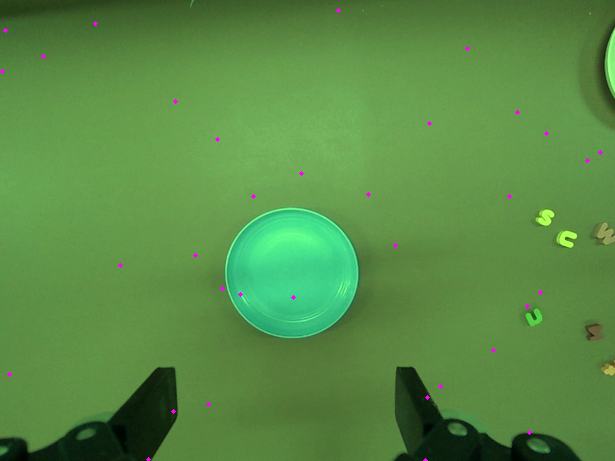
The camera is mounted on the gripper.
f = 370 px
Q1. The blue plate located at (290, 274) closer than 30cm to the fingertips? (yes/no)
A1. no

